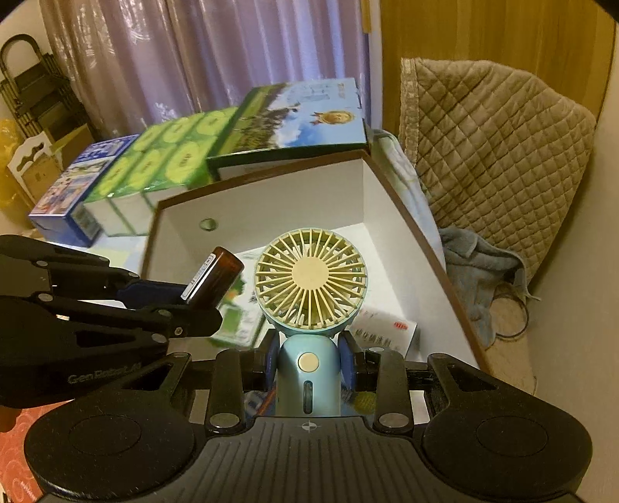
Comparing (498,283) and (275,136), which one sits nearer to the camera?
(275,136)

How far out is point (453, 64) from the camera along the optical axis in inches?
12.91

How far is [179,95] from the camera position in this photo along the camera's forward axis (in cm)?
121.9

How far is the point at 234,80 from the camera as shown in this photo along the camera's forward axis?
3.743ft

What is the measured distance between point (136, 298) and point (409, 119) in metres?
0.451

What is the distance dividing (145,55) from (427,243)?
1623 millimetres

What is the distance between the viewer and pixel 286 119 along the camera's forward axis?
1.150 ft

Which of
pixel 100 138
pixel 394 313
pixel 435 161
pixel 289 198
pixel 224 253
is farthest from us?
pixel 100 138

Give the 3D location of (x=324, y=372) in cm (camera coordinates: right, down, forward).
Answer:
(0.7, 4.4, 11.7)

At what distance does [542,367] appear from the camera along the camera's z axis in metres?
0.532

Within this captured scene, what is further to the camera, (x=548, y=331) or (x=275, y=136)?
(x=548, y=331)

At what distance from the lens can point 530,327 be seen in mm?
577

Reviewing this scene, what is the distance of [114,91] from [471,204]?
1.824 metres

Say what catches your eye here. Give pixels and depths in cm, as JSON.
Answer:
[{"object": "grey cloth", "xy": [476, 267], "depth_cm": 53.2}, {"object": "small fan", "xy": [310, 278], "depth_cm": 13.9}, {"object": "quilted tan cover", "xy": [491, 143], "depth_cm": 39.3}, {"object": "blue box", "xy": [73, 185], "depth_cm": 44.5}]

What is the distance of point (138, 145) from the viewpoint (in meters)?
0.472

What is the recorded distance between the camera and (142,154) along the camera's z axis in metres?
0.436

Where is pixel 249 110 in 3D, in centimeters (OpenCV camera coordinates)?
(-9.0, -24.2, 39.4)

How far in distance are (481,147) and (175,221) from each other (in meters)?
0.485
